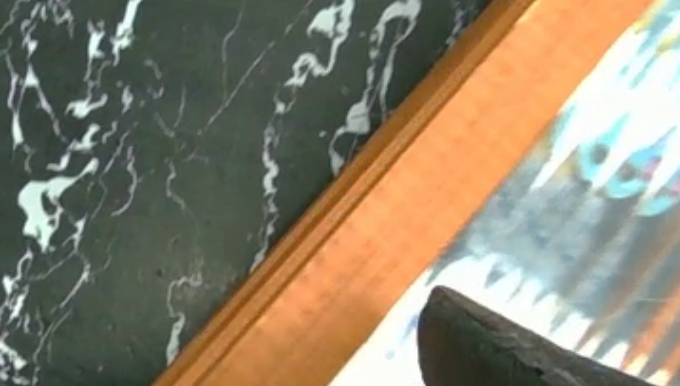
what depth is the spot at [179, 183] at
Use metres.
0.458 m
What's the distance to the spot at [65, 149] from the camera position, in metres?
0.447 m
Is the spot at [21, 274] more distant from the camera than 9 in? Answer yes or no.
yes
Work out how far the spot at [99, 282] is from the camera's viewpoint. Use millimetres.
438 mm
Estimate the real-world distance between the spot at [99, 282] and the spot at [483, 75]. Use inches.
12.1 in
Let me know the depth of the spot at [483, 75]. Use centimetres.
18.9 cm
